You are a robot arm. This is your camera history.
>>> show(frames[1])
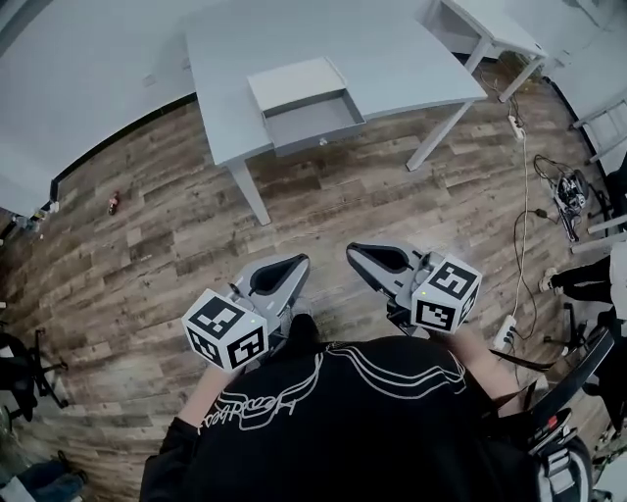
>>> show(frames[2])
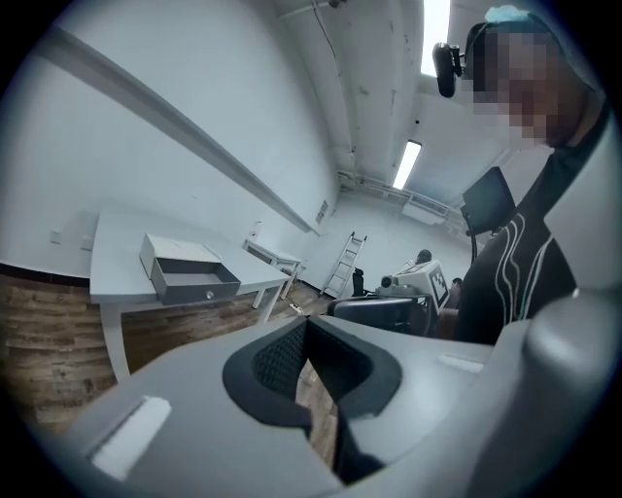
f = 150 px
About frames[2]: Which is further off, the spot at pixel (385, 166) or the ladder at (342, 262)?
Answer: The ladder at (342, 262).
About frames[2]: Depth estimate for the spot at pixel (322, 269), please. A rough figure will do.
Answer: Around 4.0 m.
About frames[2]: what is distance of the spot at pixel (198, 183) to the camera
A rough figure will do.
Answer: Around 1.1 m.
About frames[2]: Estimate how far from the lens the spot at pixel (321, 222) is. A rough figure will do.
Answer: Around 3.8 m.
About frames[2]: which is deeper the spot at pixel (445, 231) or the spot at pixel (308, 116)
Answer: The spot at pixel (445, 231).
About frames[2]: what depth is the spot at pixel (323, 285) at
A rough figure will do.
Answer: Around 3.9 m.
